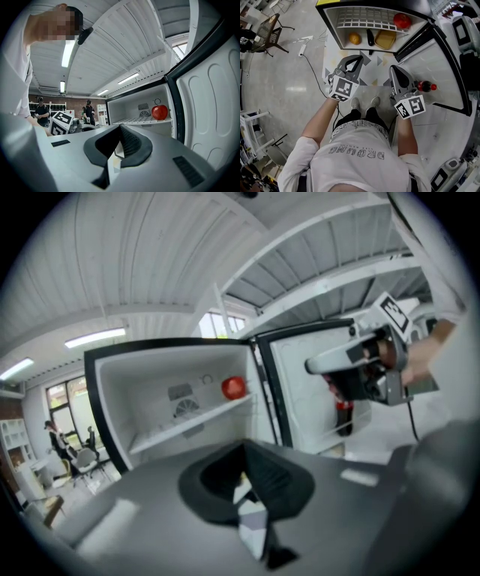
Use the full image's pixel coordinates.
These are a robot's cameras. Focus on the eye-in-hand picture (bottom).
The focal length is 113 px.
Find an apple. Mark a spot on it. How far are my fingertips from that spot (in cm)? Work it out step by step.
Where the fingertips would meet: pixel (249, 435), depth ≈ 11.0 cm
Apple: pixel (233, 388), depth ≈ 32.7 cm
Forward = object depth − fingertip depth = 32.7 − 11.0 = 21.7 cm
Right of the fingertips ≈ -3.2 cm
Down from the fingertips ≈ -4.1 cm
Total distance = √(forward² + right² + down²) = √(21.7² + (-3.2)² + (-4.1)²) = 22.3 cm
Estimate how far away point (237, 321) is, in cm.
394.9
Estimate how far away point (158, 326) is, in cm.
214.0
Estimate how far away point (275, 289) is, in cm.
87.1
